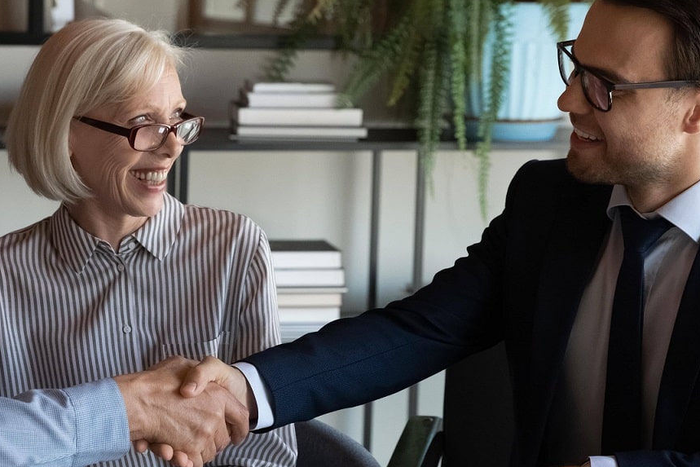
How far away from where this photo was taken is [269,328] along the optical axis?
211 centimetres

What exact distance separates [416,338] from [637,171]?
46cm

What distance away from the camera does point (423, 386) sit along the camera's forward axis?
3.77 metres

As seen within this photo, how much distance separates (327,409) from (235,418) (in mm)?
156

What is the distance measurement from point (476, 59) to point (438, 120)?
0.18 meters

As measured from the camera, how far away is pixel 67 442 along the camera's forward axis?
1.55m

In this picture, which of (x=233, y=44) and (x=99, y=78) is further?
(x=233, y=44)

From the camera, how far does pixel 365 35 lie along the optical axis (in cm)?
346

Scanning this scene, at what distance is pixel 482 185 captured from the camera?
10.8ft

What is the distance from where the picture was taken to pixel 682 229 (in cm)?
191

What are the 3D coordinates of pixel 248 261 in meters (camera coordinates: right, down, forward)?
(-0.17, 0.05, 2.12)

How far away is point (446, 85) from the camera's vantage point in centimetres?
325

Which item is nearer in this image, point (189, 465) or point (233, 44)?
point (189, 465)

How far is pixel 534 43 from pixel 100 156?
4.96ft

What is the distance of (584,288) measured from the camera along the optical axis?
200 cm

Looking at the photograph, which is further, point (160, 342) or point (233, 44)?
point (233, 44)

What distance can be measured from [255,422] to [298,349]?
0.14 meters

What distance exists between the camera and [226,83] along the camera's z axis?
349 cm

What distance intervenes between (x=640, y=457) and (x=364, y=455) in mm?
533

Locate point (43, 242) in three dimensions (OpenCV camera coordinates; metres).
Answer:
(-0.51, 0.01, 2.12)

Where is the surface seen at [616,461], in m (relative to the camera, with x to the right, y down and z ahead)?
(0.33, 0.28, 1.63)
